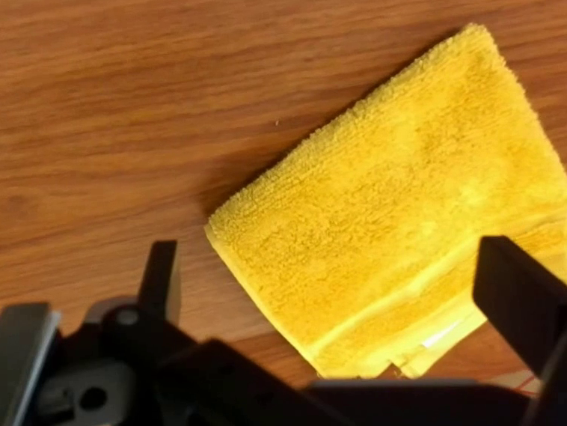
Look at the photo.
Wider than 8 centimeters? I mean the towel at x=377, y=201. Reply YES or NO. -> YES.
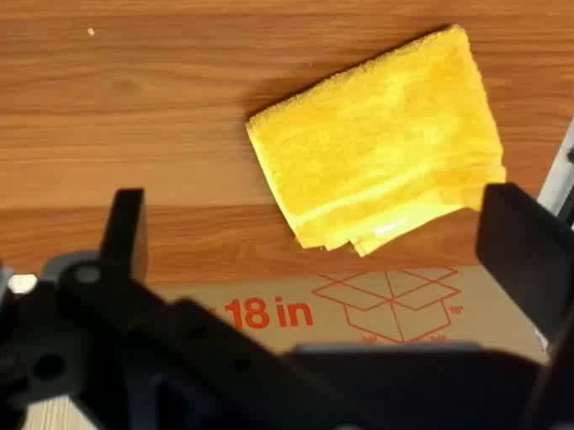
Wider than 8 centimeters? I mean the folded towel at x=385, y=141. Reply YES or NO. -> YES.
